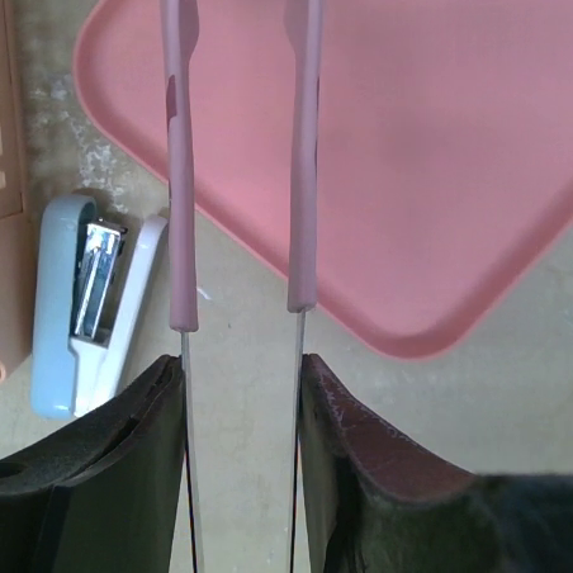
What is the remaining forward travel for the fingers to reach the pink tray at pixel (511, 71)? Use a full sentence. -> The gripper's remaining advance to be level with the pink tray at pixel (511, 71) is 0.149 meters.
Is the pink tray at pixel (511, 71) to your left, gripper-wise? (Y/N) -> N
